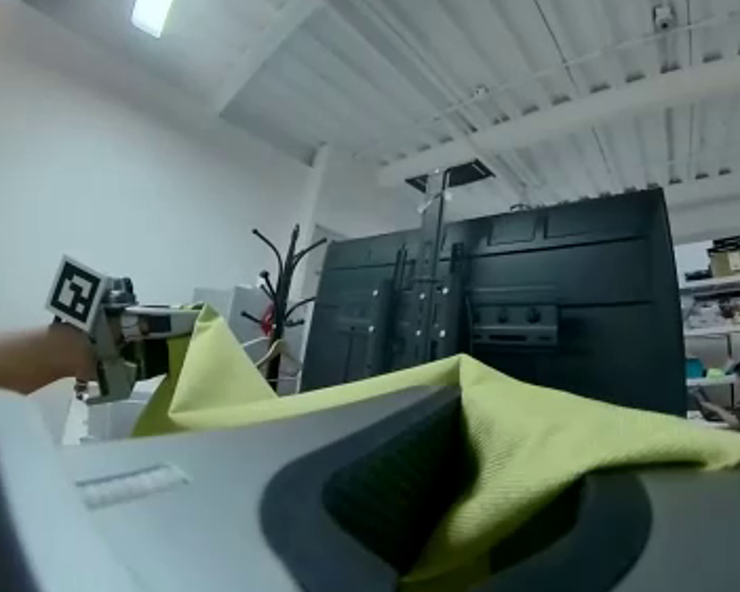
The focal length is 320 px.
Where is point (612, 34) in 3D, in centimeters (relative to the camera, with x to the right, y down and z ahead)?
(117.7, -133.5, 95.7)

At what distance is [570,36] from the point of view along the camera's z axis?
1.08 meters

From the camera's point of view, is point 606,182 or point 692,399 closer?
point 692,399

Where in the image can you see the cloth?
(519, 464)

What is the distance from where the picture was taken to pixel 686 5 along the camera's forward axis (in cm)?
59.5

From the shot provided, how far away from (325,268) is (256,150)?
5.871ft

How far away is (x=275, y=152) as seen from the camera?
2.63 m

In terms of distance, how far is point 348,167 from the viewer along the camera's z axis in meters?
2.81

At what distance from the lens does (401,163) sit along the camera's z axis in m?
2.75

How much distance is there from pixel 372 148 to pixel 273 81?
1017 mm

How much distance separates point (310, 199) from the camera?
262.2cm

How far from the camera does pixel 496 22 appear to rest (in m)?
1.15

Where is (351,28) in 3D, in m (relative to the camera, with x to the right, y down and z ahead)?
(-0.174, -1.278, 1.254)

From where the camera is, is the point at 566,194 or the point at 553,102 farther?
the point at 566,194

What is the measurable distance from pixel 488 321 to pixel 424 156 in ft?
7.45

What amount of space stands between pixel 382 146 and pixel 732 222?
137.19 inches

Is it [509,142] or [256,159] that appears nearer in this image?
[509,142]

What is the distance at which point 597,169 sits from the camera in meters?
2.14
